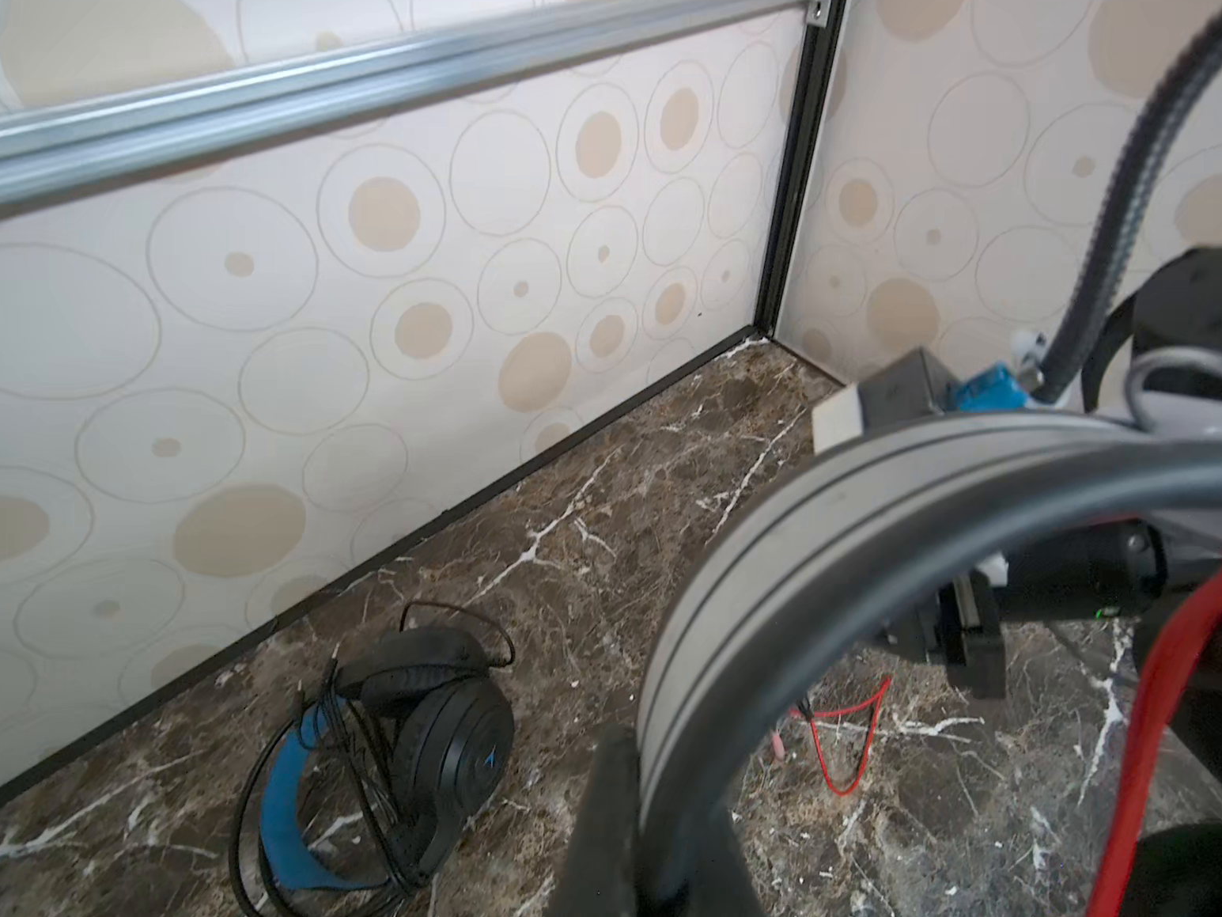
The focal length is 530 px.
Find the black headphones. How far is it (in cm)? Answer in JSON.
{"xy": [427, 769], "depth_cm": 8.5}
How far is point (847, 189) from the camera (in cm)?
71.5
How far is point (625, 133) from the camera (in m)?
0.56
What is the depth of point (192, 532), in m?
0.48
